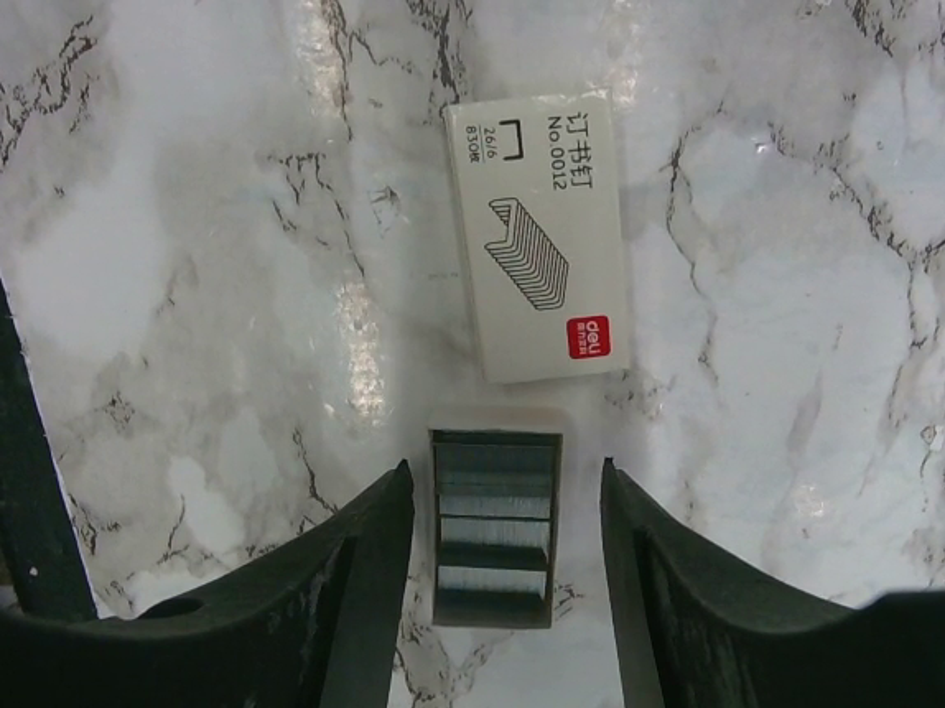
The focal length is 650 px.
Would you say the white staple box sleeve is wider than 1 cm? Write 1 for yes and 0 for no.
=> 1
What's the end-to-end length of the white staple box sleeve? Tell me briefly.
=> I'd put the white staple box sleeve at 5.3 cm.
